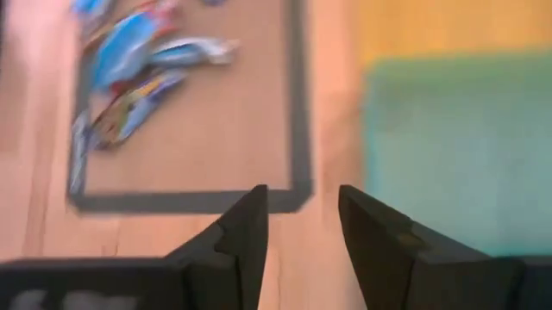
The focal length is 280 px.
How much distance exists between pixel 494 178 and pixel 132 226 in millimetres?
400

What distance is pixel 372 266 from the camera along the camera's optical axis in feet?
0.24

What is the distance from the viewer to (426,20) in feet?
1.07

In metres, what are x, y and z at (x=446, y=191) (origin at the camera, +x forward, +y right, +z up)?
(0.292, 0.182, -0.040)

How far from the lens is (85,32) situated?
1.179 ft

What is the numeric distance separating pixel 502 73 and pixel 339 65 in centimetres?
17.9

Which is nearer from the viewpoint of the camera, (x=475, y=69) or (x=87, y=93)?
(x=475, y=69)

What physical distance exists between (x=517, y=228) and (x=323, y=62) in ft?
0.89

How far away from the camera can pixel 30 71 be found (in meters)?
0.36

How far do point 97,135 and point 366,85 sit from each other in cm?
31.3

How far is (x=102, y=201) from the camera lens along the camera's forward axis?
32.2 centimetres

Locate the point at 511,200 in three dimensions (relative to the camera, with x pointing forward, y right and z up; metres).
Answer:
(0.284, 0.245, -0.049)

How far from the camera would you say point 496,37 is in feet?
1.04

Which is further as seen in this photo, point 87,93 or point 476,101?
point 87,93

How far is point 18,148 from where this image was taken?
1.123 ft

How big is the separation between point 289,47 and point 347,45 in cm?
6.9

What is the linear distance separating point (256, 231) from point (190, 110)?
10.95 inches

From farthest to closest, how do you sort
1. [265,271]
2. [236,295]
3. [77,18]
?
[77,18]
[265,271]
[236,295]

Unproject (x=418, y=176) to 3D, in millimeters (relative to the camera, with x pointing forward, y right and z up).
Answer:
(297, 155, -25)

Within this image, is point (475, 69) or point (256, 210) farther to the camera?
point (475, 69)

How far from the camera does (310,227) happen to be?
29.9cm

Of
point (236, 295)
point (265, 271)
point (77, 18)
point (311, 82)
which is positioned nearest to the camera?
point (236, 295)

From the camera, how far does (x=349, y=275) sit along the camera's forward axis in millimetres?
289
